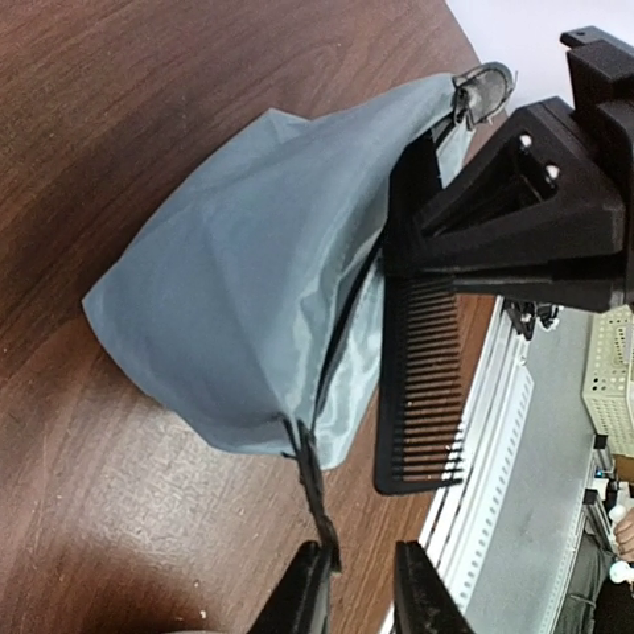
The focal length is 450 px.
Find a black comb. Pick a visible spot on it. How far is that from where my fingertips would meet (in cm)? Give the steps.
Where the fingertips would meet: at (362, 560), depth ≈ 9.3 cm
Black comb: at (420, 395), depth ≈ 12.3 cm
Ahead = object depth − fingertip depth = 12.3 − 9.3 = 3.0 cm
Right of the fingertips ≈ 1.7 cm
Down from the fingertips ≈ -3.5 cm
Straight-line distance = √(ahead² + right² + down²) = √(3.0² + 1.7² + (-3.5)²) = 4.9 cm
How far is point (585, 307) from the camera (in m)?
0.14
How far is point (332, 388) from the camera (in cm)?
12.6
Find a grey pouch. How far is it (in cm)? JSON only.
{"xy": [218, 309], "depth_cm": 11.3}
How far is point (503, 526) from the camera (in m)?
0.43
